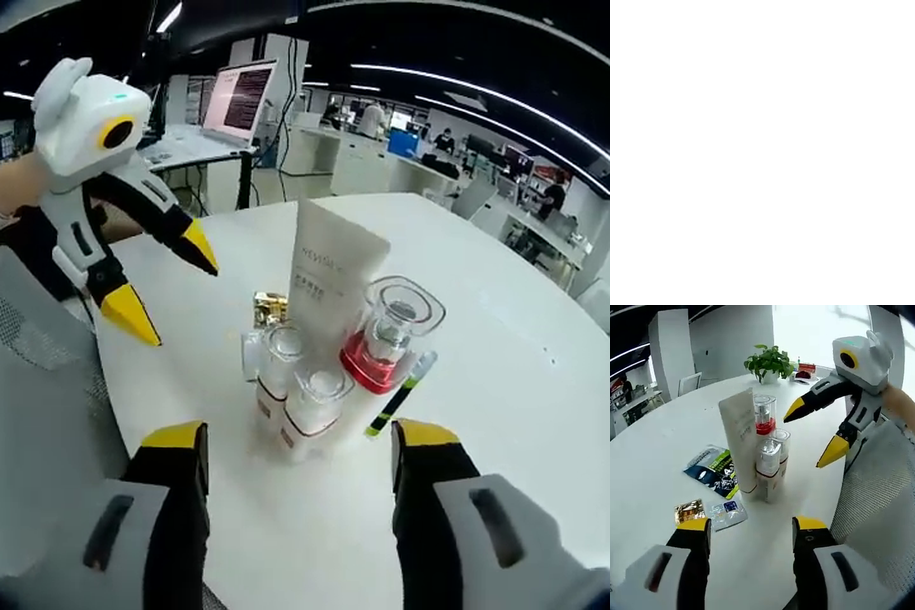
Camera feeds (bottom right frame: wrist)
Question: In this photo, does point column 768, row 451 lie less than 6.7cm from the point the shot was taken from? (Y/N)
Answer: N

